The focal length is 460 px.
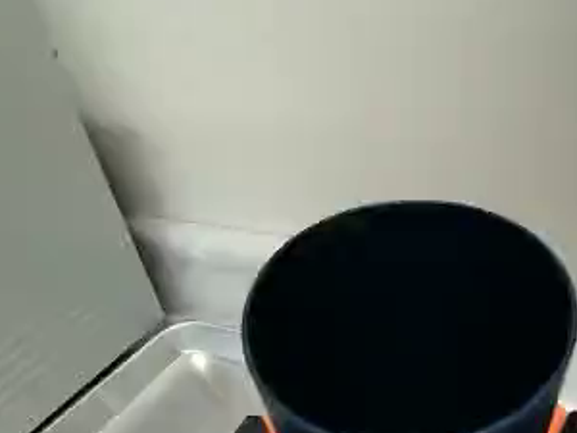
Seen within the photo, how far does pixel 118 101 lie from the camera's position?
0.448m

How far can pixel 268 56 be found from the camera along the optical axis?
35.8 cm

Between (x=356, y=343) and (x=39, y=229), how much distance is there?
26.8 centimetres

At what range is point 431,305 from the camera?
144mm

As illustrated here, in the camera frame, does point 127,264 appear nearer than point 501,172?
No

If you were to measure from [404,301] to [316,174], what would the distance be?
0.238 metres

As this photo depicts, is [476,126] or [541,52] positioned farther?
[476,126]

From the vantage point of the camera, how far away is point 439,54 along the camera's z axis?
0.293 metres

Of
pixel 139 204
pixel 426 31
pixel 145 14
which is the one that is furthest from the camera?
pixel 139 204

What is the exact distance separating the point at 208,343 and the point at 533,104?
0.335m

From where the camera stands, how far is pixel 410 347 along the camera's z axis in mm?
153

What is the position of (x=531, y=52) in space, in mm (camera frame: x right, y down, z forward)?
(141, -97, 264)

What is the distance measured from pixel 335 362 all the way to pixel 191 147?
31.1 centimetres

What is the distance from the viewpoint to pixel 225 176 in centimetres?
42.6

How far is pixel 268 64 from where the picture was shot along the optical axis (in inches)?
14.19

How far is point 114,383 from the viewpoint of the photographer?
1.302ft

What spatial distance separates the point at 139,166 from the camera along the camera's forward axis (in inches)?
18.55

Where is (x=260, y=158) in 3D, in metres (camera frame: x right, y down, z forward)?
(-0.019, -0.043, 0.400)

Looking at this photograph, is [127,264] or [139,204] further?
[139,204]

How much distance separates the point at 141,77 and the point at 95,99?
5.9cm

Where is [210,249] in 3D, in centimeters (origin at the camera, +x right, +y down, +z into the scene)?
(-6.7, 3.2, 44.4)

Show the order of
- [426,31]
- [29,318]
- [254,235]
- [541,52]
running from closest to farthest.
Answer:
[541,52] → [426,31] → [29,318] → [254,235]

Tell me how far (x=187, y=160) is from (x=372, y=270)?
1.045 ft
